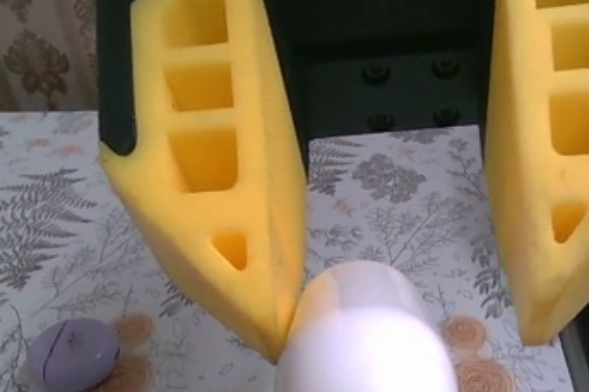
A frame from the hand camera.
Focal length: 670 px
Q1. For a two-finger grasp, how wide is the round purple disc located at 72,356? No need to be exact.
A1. 0.05 meters.

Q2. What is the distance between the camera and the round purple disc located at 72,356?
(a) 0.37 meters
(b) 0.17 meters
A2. a

